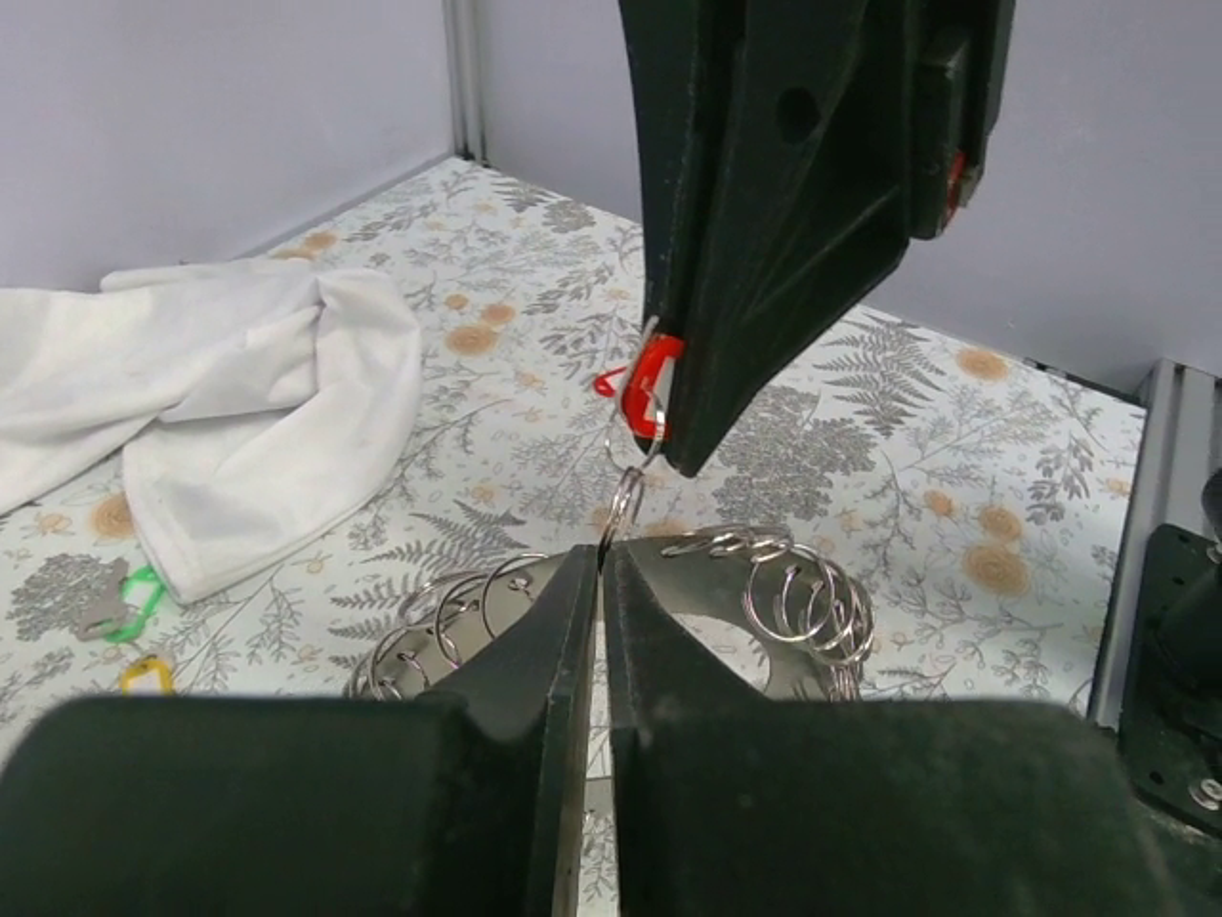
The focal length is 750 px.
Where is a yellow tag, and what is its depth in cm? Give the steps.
Pixel: (146, 677)
Opposite edges: (120, 677), (170, 674)
Span in the image = sqrt((170 - 120)^2 + (677 - 674)^2) = 50 px
Physical span: about 2.4 cm
Depth = focal length * physical span / span in the image = 750 * 2.4 / 50 = 36.0 cm
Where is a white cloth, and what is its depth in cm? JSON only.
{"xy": [252, 383], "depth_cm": 47.9}
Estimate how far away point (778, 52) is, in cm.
12.3
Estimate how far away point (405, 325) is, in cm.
51.7
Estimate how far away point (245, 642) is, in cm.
39.0
